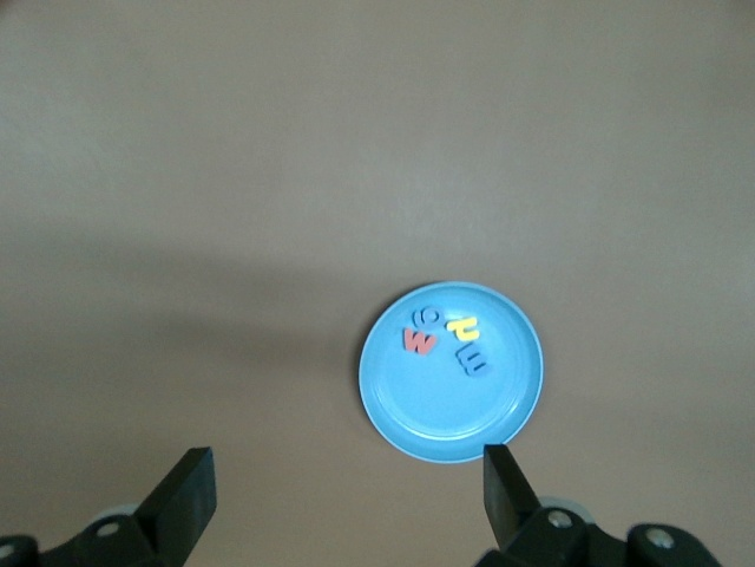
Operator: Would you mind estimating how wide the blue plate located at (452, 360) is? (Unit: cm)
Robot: About 19.5 centimeters
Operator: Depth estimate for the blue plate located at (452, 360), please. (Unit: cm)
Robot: About 49.7 centimeters
